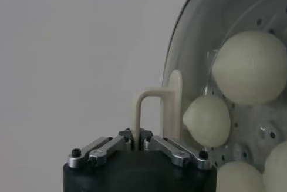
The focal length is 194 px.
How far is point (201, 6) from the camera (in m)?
0.233
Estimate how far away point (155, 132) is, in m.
0.496
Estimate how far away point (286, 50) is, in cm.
18.0
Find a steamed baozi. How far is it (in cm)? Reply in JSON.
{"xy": [251, 68], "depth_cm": 18.0}
